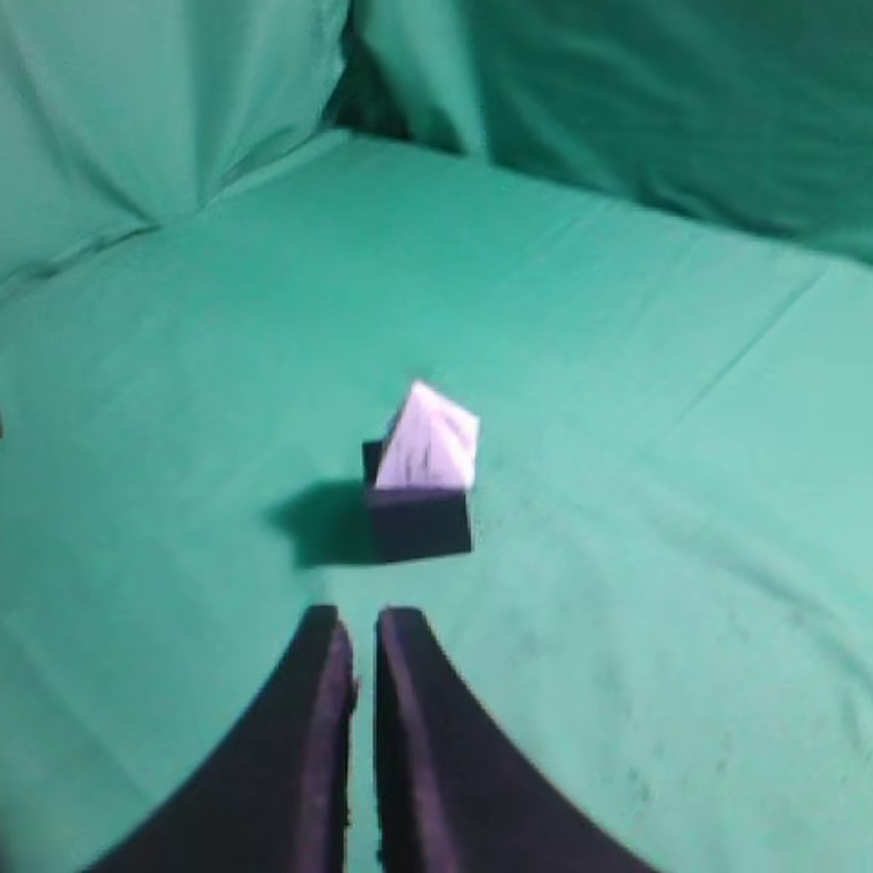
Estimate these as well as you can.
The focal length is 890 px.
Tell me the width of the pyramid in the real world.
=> For the pyramid, the width is 54 millimeters.
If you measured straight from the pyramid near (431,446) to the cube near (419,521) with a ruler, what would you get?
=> The distance of the pyramid from the cube is about 48 millimeters.
